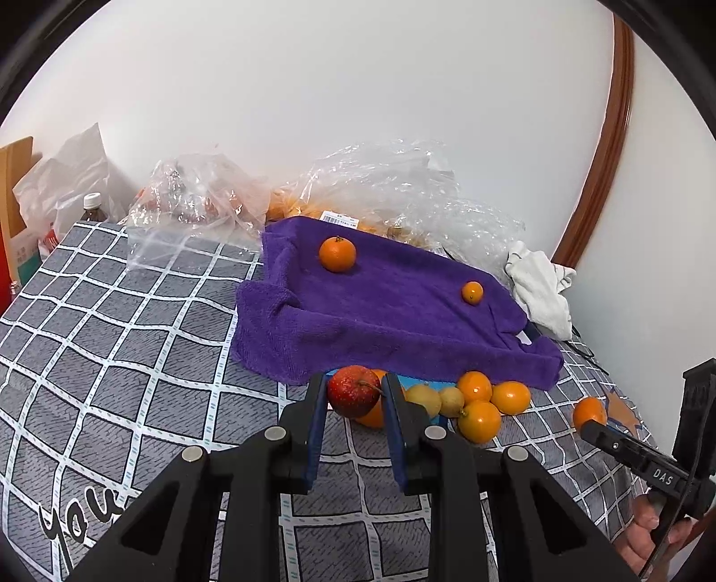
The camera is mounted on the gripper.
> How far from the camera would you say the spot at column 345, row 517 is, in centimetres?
It's 11.1 cm away.
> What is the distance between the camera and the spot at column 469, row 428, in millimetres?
The camera is 173 mm from the spot at column 469, row 428.
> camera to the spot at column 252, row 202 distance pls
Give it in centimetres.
The camera is 32.3 cm from the spot at column 252, row 202.
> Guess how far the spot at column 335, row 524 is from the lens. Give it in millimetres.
The spot at column 335, row 524 sits about 107 mm away.
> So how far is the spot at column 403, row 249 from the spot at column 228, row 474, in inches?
It comes to 14.1 in.
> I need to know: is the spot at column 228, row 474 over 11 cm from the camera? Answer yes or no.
No.
